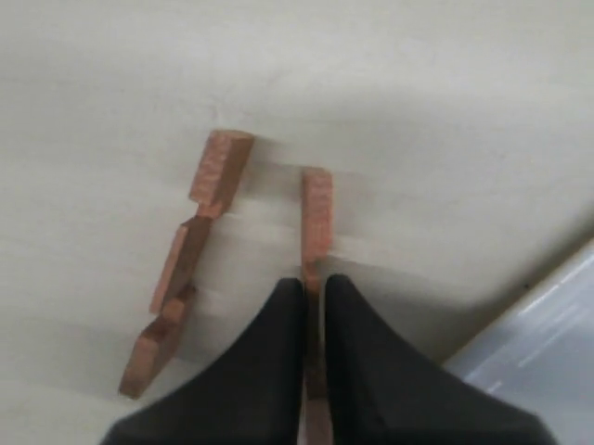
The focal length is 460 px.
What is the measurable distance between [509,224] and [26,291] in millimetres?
146

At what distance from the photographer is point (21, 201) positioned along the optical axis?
14.1cm

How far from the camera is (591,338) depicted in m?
0.127

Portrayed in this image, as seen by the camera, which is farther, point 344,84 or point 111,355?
point 111,355

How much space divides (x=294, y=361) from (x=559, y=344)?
8.7 centimetres

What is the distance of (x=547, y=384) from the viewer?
0.429 feet

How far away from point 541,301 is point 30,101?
15.5cm

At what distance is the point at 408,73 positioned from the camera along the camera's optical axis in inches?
4.79

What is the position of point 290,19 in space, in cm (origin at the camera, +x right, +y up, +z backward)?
(-0.1, 4.9, -12.3)

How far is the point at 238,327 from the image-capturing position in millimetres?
140

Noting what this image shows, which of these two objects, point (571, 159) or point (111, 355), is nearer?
point (571, 159)

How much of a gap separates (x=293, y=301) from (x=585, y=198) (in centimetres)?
8.3

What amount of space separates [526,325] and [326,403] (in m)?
0.060

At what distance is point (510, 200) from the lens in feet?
0.407

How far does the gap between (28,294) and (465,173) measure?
0.449 ft

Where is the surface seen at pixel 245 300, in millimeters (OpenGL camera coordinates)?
(-15, -29, -138)

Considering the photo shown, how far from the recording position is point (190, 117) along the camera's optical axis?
130mm

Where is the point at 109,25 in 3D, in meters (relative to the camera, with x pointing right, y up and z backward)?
(-0.052, 0.050, -0.129)

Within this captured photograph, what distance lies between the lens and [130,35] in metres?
0.129

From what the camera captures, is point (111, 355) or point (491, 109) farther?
point (111, 355)

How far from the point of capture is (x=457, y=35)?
119 millimetres
